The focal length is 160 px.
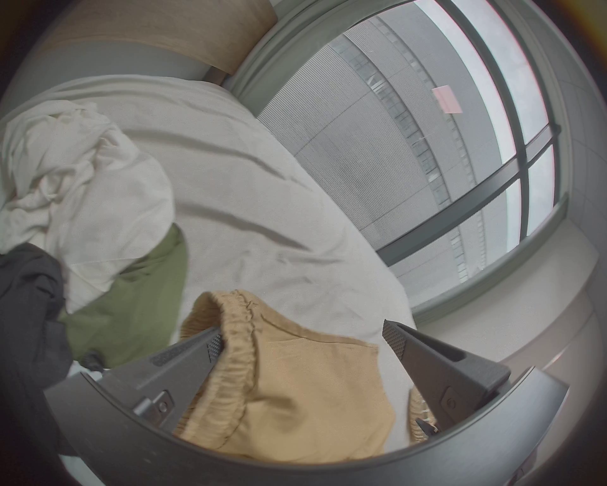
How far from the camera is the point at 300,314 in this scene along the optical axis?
26.6cm

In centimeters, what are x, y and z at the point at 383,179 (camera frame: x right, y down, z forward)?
(52.7, -42.2, 98.0)

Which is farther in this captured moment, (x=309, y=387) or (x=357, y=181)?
(x=357, y=181)

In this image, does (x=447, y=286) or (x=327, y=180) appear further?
(x=447, y=286)

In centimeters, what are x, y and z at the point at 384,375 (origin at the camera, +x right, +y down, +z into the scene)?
(22.2, 36.3, 34.7)

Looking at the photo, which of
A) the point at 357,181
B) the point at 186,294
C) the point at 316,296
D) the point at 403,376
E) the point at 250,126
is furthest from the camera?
the point at 357,181

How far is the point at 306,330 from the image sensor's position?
0.816ft

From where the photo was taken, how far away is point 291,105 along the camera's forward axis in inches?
30.38

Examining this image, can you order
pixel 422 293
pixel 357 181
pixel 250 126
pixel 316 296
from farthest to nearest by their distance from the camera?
pixel 422 293
pixel 357 181
pixel 250 126
pixel 316 296

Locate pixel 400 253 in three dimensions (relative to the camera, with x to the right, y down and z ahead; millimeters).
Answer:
(758, 80, 1173)

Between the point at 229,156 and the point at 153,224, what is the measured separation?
0.289 metres

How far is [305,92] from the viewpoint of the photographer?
0.726 meters

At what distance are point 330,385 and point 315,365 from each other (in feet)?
0.148

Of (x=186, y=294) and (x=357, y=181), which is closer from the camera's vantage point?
(x=186, y=294)

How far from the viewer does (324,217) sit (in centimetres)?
62.0

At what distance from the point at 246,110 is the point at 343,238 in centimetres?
78.8

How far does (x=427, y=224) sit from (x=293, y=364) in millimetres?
1388

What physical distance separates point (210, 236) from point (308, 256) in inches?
8.72

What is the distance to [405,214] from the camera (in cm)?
110.7

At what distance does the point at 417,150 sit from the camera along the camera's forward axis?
837 millimetres

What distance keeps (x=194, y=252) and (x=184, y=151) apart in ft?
0.681

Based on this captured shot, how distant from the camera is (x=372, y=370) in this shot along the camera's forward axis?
318mm

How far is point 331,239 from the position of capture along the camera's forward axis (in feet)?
1.803
